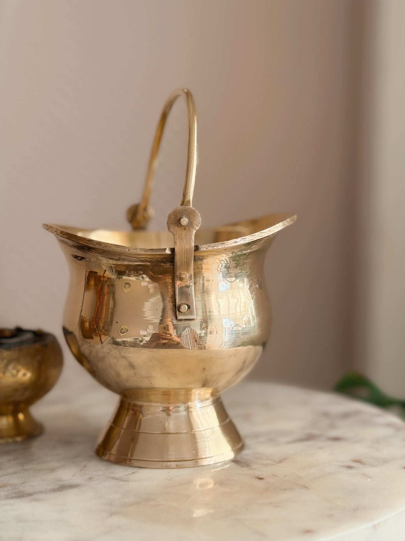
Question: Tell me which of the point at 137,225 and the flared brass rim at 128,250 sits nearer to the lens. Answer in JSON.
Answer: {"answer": "flared brass rim at 128,250"}

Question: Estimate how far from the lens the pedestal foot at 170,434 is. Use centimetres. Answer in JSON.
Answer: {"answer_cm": 41.7}

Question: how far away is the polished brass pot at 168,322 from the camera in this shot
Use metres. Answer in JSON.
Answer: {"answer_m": 0.398}

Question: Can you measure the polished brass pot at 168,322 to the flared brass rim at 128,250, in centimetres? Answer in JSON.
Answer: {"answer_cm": 3.6}

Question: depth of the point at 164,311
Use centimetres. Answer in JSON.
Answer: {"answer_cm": 39.9}

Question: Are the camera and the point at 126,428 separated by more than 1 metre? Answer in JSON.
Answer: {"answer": false}

